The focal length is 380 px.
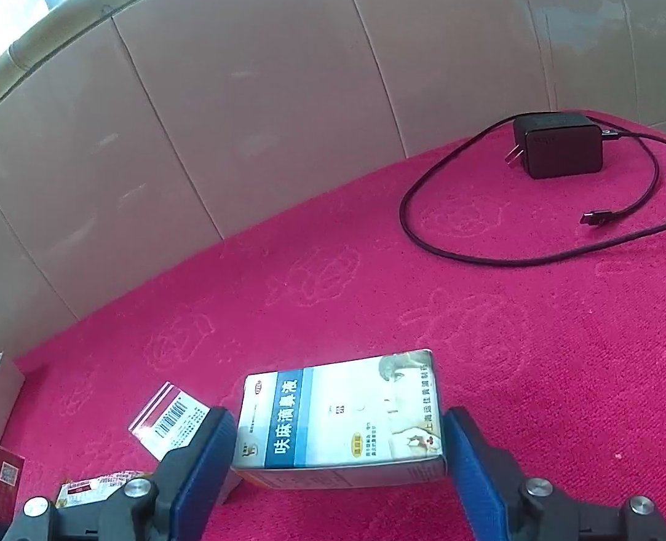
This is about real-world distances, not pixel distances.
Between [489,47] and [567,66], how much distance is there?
118 mm

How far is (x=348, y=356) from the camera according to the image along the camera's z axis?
185mm

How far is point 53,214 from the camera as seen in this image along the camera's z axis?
29.5 cm

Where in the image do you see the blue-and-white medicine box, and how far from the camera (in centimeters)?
[343,419], 10.4 centimeters

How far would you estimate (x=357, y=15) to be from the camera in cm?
28.4

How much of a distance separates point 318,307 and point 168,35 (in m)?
0.262

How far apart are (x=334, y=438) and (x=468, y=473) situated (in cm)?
3.9

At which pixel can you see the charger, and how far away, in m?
(561, 146), 0.235 m

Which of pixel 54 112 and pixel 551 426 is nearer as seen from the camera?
pixel 551 426

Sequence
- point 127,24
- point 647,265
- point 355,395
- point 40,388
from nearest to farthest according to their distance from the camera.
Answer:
point 355,395 < point 647,265 < point 127,24 < point 40,388

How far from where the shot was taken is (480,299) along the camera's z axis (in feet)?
0.603

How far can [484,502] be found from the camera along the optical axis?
67 mm

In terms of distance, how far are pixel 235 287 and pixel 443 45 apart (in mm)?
295

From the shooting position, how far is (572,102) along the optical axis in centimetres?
36.4

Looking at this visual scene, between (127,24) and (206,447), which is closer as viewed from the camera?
(206,447)

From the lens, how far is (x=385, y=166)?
36.0 centimetres

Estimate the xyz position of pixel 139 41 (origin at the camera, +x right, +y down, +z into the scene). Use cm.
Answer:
(-16.3, -20.1, 25.0)

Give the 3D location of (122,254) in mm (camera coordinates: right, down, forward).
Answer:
(-208, -21, 335)

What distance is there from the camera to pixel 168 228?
0.337 metres
